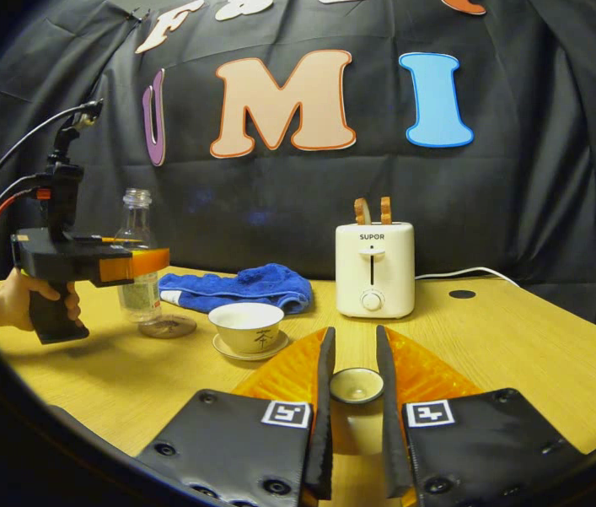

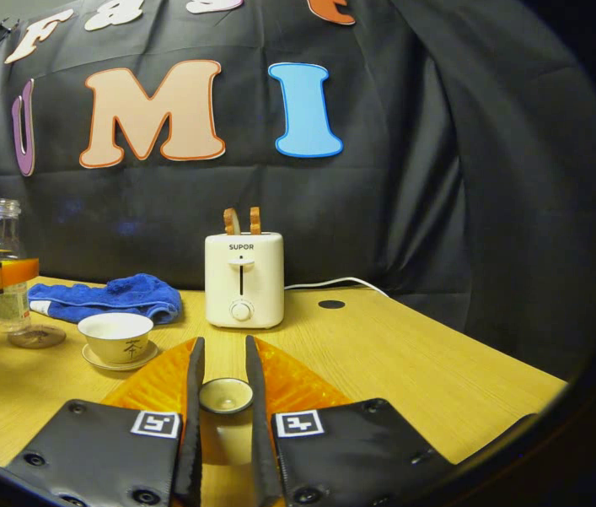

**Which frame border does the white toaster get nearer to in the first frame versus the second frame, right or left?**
right

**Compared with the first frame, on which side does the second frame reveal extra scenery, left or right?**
right

